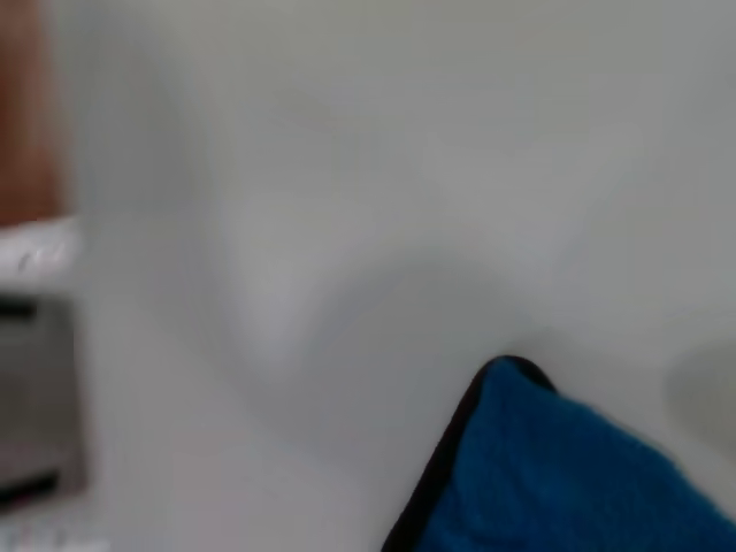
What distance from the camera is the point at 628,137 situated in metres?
0.284

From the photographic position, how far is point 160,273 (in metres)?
0.294

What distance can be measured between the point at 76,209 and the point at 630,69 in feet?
0.782

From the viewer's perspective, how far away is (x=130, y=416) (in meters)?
0.290

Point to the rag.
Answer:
[564, 472]

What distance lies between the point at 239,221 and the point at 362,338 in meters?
0.071

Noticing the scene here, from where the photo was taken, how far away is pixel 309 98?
29.3cm

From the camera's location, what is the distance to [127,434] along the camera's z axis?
0.951 ft

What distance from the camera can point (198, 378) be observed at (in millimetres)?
289

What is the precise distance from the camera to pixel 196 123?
29.7cm

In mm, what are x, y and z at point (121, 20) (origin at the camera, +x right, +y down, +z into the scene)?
(-110, -111, 303)

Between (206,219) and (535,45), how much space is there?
0.506ft

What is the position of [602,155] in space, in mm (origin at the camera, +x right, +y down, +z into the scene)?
(92, -49, 284)

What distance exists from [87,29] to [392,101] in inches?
5.38

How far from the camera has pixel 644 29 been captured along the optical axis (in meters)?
0.287
